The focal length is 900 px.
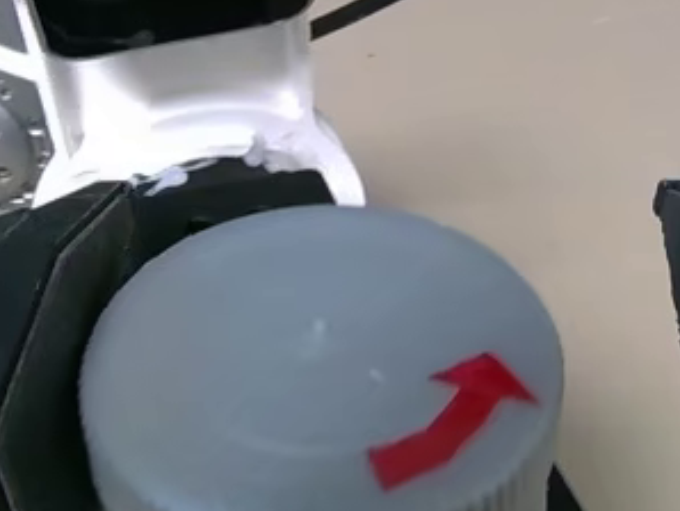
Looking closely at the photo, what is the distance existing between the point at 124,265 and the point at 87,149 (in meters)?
0.054

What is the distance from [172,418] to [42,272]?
22 millimetres

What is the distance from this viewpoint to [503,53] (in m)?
0.477

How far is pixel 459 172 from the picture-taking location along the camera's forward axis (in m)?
0.394

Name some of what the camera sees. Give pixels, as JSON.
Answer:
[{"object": "round grey cap", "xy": [320, 388]}]

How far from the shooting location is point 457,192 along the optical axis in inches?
15.03

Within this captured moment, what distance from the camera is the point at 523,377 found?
9.6 cm

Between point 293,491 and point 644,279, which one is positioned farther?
point 644,279

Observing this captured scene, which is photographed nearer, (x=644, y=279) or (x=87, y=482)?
(x=87, y=482)

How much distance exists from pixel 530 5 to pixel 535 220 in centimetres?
20.7

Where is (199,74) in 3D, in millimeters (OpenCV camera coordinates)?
(-26, -33, 160)

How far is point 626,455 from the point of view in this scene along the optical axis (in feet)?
0.912

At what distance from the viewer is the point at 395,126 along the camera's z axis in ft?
1.399

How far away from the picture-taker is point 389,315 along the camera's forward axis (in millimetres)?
102

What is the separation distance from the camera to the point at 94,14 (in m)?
0.135

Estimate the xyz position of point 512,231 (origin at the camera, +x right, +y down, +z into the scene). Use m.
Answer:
(0.068, -0.010, 0.360)

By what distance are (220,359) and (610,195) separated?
308 mm
